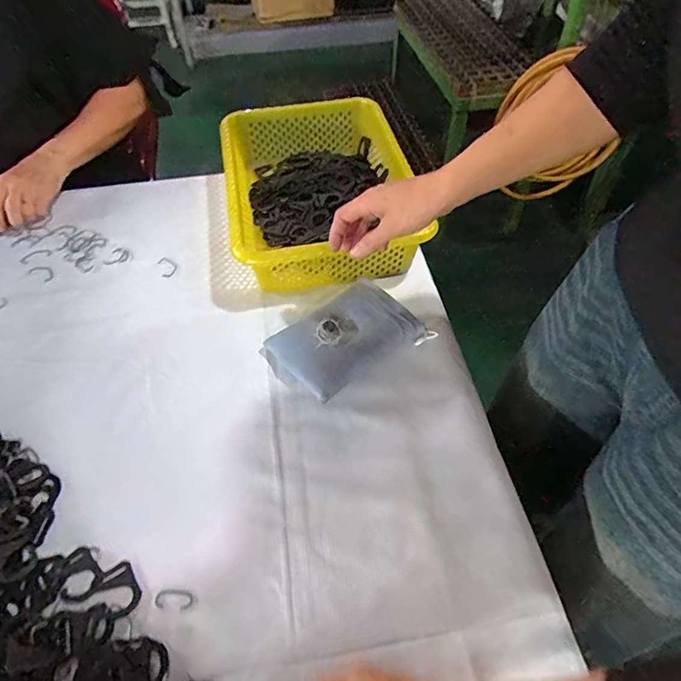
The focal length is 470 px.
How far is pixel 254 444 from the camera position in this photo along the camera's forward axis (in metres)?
0.511

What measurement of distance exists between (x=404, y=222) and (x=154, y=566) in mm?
395

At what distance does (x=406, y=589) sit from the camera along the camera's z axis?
1.374ft

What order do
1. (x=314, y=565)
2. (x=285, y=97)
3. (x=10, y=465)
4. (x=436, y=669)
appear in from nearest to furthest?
(x=436, y=669) → (x=314, y=565) → (x=10, y=465) → (x=285, y=97)

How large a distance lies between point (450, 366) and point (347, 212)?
0.217 meters

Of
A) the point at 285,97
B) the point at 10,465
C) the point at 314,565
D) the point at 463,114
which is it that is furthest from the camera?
the point at 285,97

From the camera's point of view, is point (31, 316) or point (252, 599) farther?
point (31, 316)

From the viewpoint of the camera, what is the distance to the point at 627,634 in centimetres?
44.7

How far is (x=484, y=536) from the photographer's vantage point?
443 mm

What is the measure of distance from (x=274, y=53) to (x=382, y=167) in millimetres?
2118

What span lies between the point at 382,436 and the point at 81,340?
39.4 cm

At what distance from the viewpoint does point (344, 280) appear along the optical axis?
64.0 centimetres

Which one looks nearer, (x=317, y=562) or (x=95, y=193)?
(x=317, y=562)

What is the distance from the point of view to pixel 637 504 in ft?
1.313

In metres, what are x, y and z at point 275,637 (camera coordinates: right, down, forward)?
(-0.055, 0.251, 0.399)

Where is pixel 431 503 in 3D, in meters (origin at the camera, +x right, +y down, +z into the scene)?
(0.089, 0.160, 0.463)

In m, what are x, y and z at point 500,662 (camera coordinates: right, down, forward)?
(0.132, 0.264, 0.388)

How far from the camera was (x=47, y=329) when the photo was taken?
602 millimetres

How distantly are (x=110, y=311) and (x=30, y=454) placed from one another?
0.203 metres

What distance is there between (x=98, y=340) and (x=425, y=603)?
0.475 metres

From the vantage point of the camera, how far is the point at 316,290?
0.641 metres

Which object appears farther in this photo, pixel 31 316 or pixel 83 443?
pixel 31 316

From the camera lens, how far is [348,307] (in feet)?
1.894
